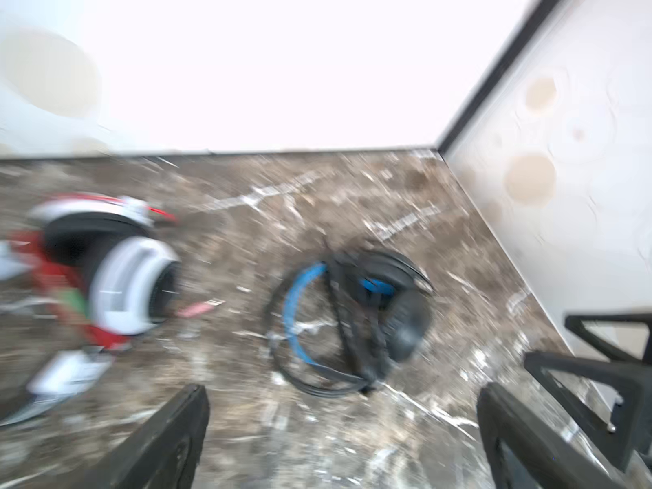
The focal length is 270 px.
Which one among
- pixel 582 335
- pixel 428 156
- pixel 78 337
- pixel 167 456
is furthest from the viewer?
pixel 428 156

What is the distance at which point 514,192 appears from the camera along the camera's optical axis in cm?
60.4

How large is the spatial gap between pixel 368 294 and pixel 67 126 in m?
0.493

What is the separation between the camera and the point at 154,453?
72mm

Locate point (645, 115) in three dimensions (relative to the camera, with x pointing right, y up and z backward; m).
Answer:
(0.509, 0.191, -0.405)

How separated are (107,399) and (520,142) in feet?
2.615

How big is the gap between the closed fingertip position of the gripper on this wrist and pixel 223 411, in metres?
0.282

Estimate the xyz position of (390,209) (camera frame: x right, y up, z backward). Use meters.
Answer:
(0.132, 0.066, -0.548)

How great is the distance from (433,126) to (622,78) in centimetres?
33.4

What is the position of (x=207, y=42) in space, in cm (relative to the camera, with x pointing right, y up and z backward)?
(-16.4, 26.4, -39.4)

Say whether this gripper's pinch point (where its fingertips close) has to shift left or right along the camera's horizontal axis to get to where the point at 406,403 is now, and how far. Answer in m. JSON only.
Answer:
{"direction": "right", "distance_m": 0.107}

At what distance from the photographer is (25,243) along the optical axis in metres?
0.294

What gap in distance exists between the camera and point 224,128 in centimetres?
50.4

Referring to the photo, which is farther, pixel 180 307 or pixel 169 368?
pixel 180 307

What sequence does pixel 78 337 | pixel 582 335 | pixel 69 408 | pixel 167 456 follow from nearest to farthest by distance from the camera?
pixel 167 456 → pixel 582 335 → pixel 69 408 → pixel 78 337

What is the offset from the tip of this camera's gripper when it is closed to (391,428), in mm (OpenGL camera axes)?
(81, -171, -255)

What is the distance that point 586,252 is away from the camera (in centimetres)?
50.0

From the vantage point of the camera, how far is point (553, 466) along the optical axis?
0.059 m

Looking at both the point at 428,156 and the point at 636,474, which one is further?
the point at 428,156

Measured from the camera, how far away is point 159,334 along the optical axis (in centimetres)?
34.0

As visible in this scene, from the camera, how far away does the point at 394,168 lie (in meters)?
0.620

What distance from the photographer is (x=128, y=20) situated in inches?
13.77

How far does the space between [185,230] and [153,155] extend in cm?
17.3

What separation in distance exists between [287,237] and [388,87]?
0.354 m

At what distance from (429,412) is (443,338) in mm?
107

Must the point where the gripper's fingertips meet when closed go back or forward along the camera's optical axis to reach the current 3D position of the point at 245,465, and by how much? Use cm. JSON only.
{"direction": "forward", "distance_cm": 20.4}
